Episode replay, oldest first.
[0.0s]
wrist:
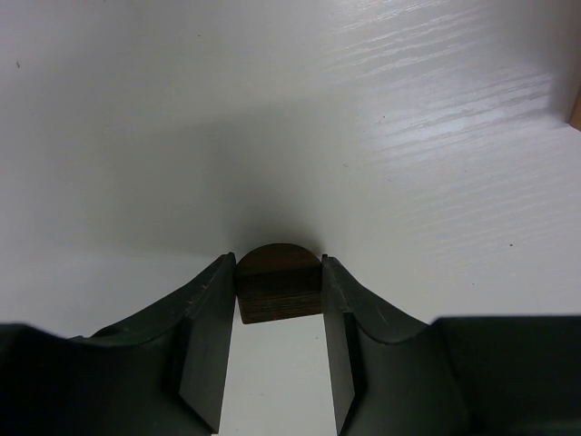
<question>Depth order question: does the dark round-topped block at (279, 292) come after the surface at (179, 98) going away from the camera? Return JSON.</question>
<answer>{"answer": true}</answer>
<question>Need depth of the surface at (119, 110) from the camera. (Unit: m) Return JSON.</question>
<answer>{"answer_m": 0.117}</answer>
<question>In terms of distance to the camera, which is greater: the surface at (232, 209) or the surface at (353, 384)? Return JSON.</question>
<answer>{"answer": "surface at (232, 209)"}</answer>
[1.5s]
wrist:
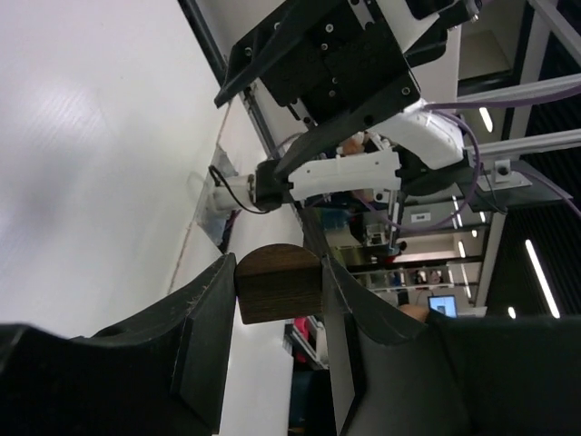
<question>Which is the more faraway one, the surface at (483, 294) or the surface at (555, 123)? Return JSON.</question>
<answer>{"answer": "surface at (483, 294)"}</answer>
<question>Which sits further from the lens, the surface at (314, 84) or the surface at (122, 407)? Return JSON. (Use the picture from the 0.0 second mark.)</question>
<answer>{"answer": "surface at (314, 84)"}</answer>
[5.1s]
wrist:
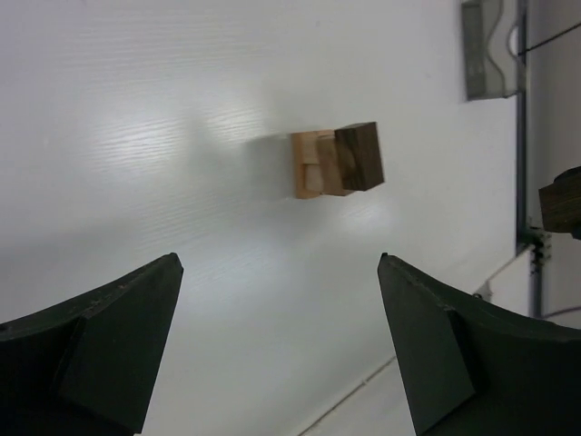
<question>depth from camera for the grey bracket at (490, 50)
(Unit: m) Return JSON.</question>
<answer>{"answer_m": 0.593}</answer>
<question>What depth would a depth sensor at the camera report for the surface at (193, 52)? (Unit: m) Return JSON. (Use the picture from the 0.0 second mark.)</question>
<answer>{"answer_m": 0.107}</answer>
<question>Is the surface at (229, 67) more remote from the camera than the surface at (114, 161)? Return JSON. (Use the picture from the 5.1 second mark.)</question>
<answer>{"answer": true}</answer>
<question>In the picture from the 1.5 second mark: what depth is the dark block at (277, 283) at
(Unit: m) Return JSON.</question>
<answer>{"answer_m": 0.145}</answer>
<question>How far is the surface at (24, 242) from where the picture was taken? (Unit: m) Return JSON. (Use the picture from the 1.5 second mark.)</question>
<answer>{"answer_m": 0.337}</answer>
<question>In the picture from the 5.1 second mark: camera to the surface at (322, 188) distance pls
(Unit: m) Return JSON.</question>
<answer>{"answer_m": 0.383}</answer>
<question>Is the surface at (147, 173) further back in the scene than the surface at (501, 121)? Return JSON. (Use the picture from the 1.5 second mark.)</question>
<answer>{"answer": false}</answer>
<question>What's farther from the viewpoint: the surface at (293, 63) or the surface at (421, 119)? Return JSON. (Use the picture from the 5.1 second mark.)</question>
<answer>{"answer": "surface at (421, 119)"}</answer>
